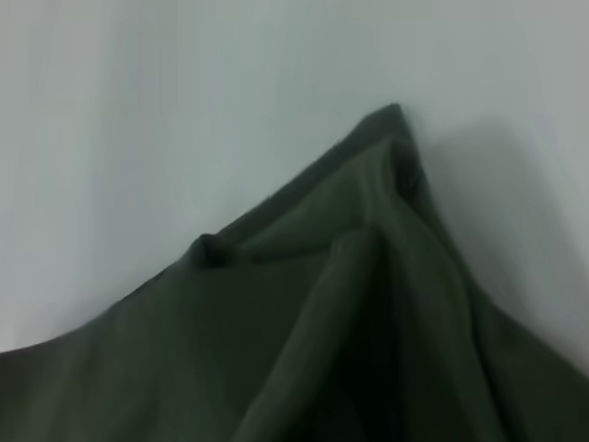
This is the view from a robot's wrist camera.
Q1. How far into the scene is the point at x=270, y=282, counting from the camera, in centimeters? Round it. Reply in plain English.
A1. The z-distance from the camera to the point at x=270, y=282 is 32 centimeters.

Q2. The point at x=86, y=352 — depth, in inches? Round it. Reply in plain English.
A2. The range from the camera to the point at x=86, y=352 is 15 inches.

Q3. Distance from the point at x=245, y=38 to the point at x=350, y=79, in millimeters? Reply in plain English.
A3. Measured point to point, the point at x=350, y=79 and the point at x=245, y=38 are 69 millimeters apart.

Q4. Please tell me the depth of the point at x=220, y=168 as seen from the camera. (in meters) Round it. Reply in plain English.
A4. Relative to the camera, the point at x=220, y=168 sits at a depth of 0.38 meters.

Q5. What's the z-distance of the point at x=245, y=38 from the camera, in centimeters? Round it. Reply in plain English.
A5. Along the camera's viewing axis, the point at x=245, y=38 is 39 centimeters out.

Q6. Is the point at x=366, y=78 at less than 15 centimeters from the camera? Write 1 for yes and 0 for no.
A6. 0

